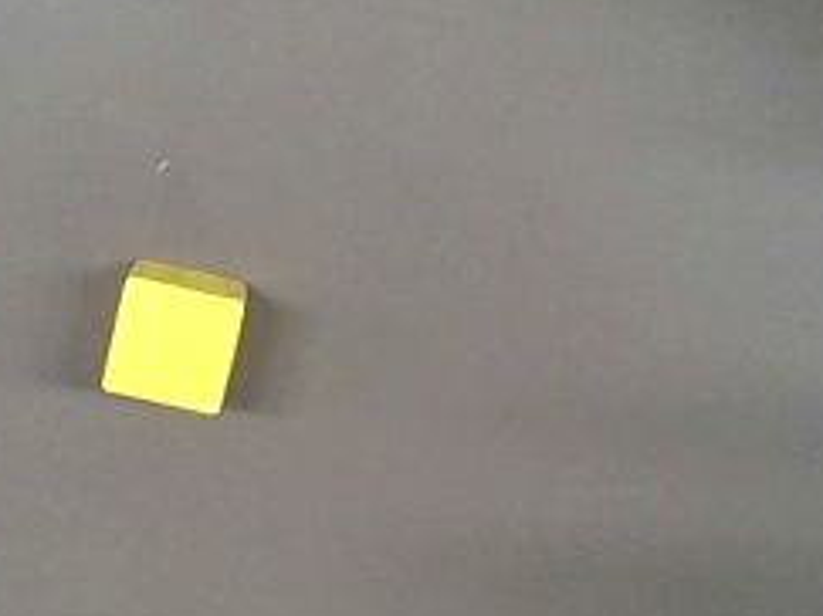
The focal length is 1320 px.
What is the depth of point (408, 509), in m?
0.60
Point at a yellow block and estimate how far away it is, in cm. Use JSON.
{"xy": [177, 333], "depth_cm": 53.4}
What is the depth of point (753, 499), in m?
0.59
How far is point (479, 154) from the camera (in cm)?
57.5
